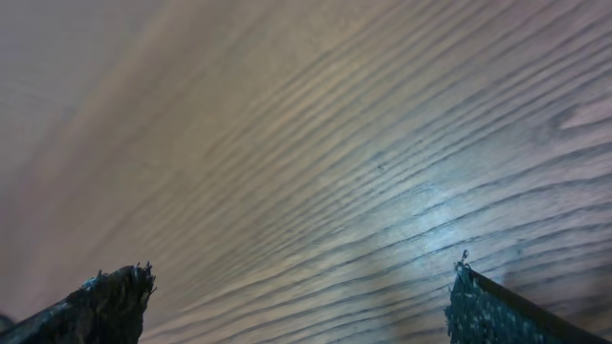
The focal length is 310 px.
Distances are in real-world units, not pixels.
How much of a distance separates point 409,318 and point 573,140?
4.28 inches

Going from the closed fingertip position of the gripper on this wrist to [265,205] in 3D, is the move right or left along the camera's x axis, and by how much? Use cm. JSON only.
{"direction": "left", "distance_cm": 2.7}

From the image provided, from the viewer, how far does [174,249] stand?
26.4cm

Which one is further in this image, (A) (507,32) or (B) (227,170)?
(B) (227,170)

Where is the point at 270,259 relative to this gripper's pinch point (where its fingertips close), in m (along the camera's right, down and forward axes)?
(-0.022, 0.024, 0.112)

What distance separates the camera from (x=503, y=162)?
5.71 inches

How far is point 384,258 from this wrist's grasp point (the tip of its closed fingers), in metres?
0.084

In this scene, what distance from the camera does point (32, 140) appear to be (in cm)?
52.3

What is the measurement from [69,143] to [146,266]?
29.7 cm

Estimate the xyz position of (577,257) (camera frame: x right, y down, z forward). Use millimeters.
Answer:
(110, 35, 123)

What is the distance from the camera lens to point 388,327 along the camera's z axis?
156 mm

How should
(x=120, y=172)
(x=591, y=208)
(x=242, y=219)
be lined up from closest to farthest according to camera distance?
(x=591, y=208) → (x=242, y=219) → (x=120, y=172)

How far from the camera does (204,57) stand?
0.307m

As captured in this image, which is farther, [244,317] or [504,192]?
[244,317]

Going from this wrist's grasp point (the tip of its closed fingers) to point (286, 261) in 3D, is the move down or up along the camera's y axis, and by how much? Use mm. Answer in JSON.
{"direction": "down", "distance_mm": 23}

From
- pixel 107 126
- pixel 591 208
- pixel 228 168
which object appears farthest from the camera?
pixel 107 126

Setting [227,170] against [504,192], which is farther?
[227,170]

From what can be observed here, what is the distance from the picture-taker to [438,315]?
0.477ft

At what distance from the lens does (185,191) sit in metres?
0.274

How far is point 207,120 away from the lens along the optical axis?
280mm

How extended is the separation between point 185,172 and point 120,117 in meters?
0.170

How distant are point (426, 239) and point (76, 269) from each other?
386mm

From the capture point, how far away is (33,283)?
41.0cm

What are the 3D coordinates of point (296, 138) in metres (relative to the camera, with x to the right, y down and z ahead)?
(-0.005, -0.023, 0.218)

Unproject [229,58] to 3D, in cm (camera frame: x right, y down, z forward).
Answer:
(-6.7, -10.3, 28.4)

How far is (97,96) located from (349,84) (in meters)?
0.404

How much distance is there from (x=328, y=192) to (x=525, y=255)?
0.339 feet
